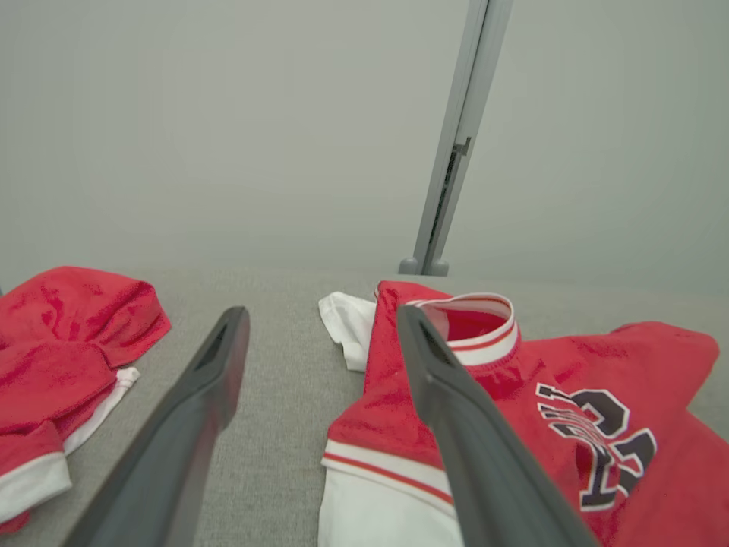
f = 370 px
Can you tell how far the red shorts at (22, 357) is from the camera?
226 mm
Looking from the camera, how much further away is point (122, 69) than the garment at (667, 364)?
318 mm
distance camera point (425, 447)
212 mm
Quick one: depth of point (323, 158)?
727 mm
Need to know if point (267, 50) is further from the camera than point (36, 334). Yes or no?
Yes
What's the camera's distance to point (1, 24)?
548 mm
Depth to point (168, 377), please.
279 mm
